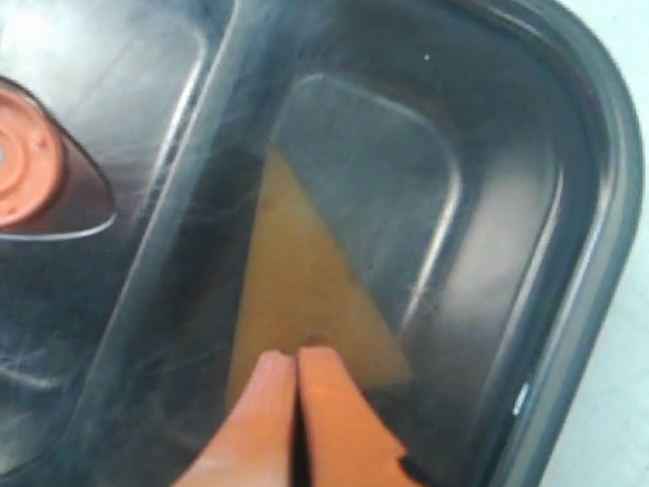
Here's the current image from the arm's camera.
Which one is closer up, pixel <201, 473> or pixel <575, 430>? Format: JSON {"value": "pixel <201, 473>"}
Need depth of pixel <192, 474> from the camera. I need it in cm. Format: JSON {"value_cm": 8}
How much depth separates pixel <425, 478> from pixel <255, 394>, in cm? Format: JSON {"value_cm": 2}
